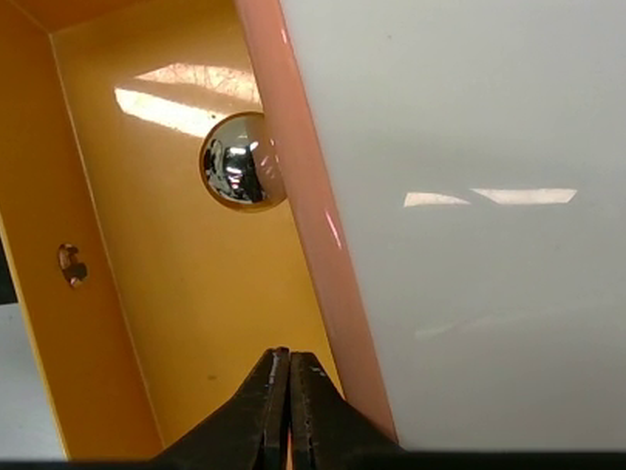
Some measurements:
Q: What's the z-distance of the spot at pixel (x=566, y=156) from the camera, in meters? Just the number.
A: 0.128
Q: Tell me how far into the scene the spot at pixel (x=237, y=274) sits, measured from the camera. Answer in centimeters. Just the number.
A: 30.7
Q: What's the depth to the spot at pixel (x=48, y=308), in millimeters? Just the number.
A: 223
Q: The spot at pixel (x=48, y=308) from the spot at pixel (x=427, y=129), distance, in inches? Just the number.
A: 6.4
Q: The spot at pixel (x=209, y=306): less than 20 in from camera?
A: yep
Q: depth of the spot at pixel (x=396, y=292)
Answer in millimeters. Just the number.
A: 127
